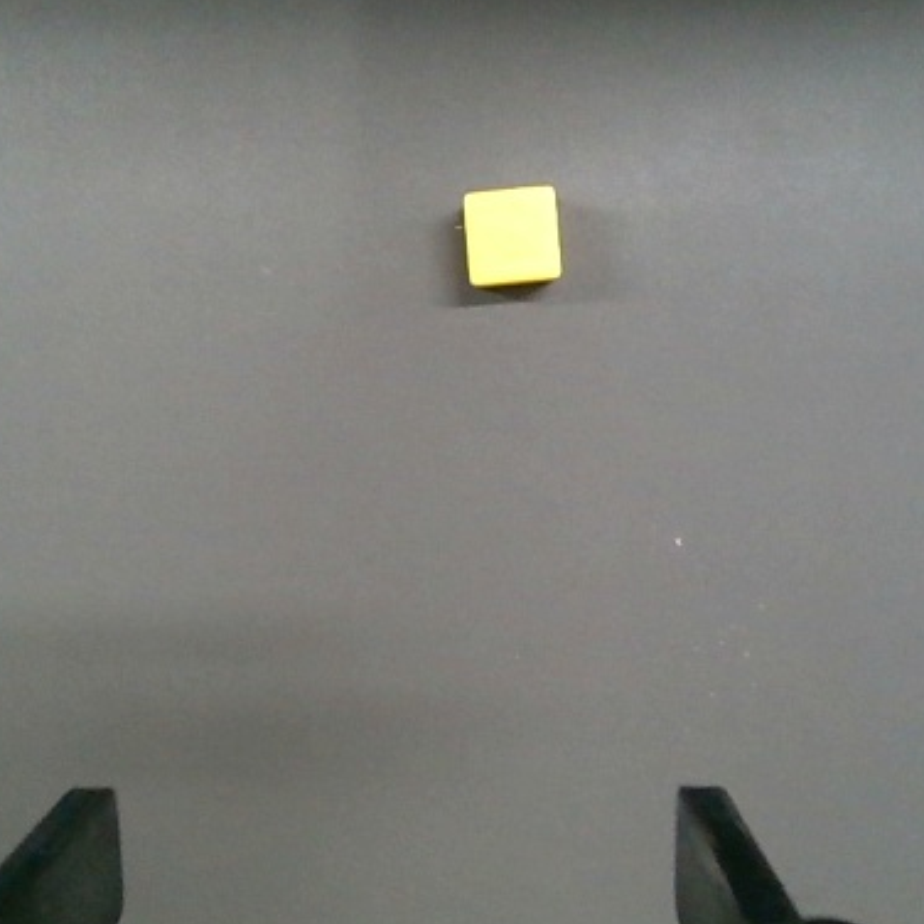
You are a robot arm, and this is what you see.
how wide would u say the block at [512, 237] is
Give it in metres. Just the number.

0.055

